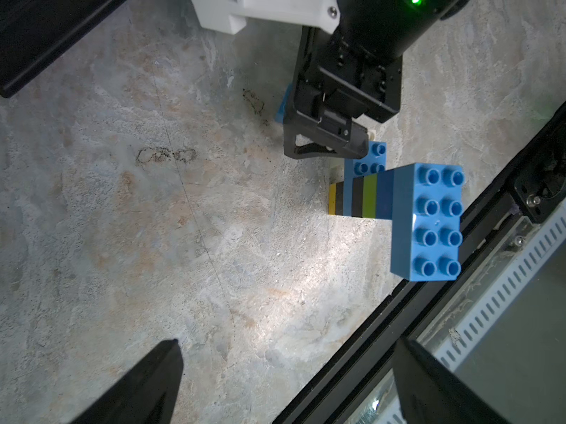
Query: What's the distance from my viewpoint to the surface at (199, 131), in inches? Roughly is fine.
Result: 9 inches
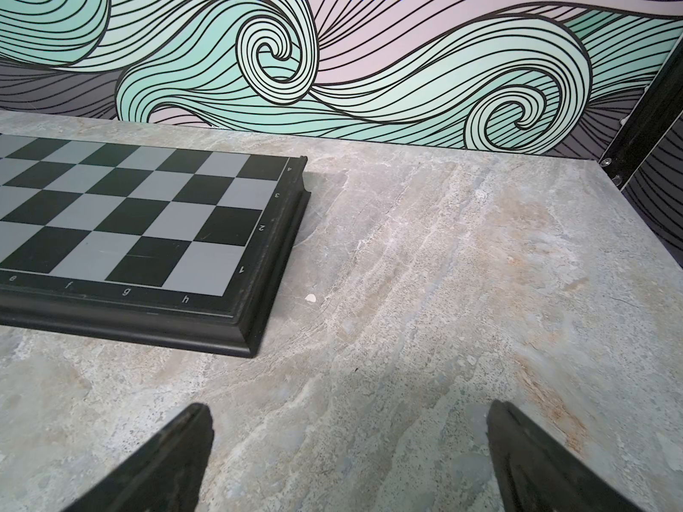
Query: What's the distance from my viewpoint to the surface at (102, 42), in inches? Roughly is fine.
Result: 15 inches
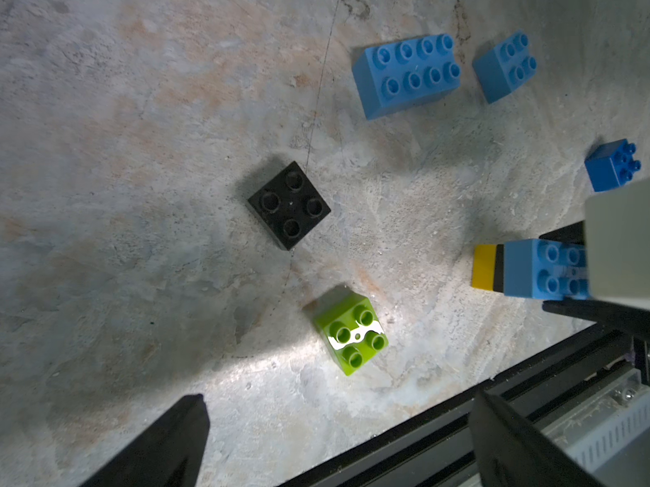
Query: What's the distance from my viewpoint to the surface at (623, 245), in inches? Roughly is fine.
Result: 3 inches
